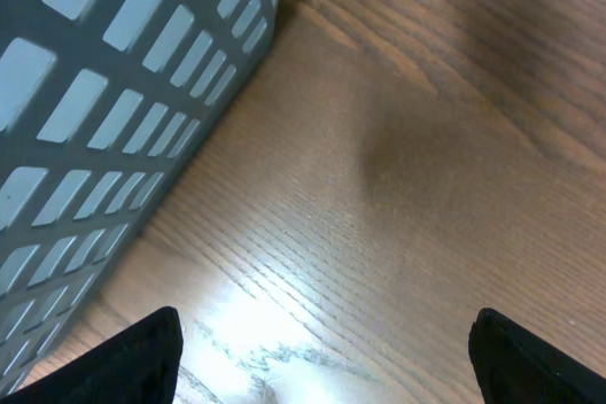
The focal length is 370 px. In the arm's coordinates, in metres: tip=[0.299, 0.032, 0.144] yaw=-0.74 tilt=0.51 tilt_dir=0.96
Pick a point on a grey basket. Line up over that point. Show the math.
Grey basket: at (102, 72)
Spot straight below the gripper: (336, 258)
Offset right in the image ≈ -0.071 m
Offset up in the image ≈ 0.075 m
Image right, in the arm's axes = (cos(yaw), sin(yaw)) = (cos(-0.74), sin(-0.74)) = (0.738, -0.674)
Image up, in the arm's axes = (-sin(yaw), cos(yaw)) = (0.674, 0.738)
Move = offset right * image right + offset up * image up = -0.071 * (0.738, -0.674) + 0.075 * (0.674, 0.738) = (-0.002, 0.103) m
Goal = tip + move = (0.299, 0.032) + (-0.002, 0.103) = (0.297, 0.135) m
Distance to move = sqrt((-0.002)^2 + 0.103^2) = 0.103 m
Already lined up (within 0.02 m)? 0.103 >= 0.02, so no
